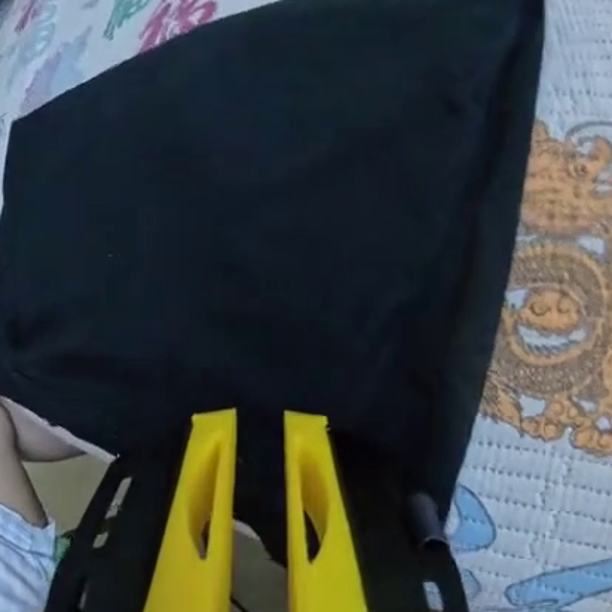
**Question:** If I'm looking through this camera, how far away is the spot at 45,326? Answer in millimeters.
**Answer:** around 342 millimeters

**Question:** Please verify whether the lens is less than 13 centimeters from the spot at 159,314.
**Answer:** nope

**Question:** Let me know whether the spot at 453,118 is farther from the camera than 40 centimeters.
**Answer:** nope

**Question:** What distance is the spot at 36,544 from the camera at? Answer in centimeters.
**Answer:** around 33.4 centimeters

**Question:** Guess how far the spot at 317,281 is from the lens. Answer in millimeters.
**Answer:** around 222 millimeters

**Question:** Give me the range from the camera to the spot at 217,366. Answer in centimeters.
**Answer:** around 24.7 centimeters

